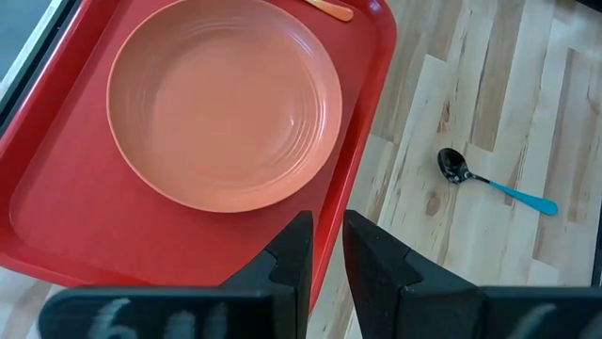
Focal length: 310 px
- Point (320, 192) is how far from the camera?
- 36.9 cm
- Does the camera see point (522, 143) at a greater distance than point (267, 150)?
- Yep
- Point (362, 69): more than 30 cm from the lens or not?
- Yep
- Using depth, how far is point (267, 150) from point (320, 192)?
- 8.1 cm
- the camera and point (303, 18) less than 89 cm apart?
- Yep
